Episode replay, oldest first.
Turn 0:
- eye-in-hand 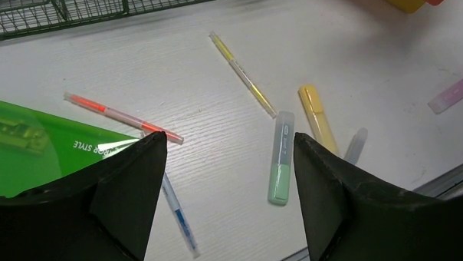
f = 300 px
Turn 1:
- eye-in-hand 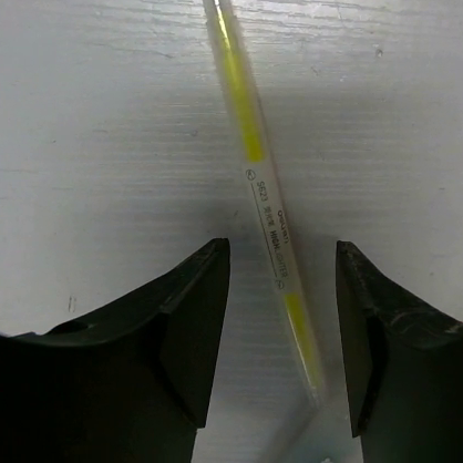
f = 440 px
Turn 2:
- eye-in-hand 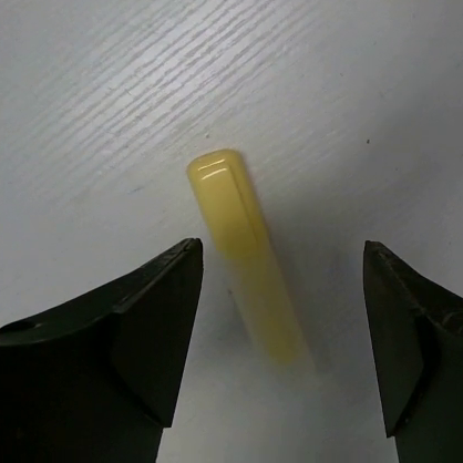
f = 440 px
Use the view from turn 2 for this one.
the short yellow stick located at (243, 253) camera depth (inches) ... 7.3
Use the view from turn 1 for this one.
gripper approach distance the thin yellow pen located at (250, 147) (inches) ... 0.9
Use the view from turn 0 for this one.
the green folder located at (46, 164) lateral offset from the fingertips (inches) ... 8.0 left
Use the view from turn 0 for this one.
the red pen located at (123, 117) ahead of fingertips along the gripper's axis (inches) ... 5.4
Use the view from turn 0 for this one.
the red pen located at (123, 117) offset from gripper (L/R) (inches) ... 5.4 left
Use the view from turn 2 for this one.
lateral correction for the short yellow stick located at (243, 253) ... left
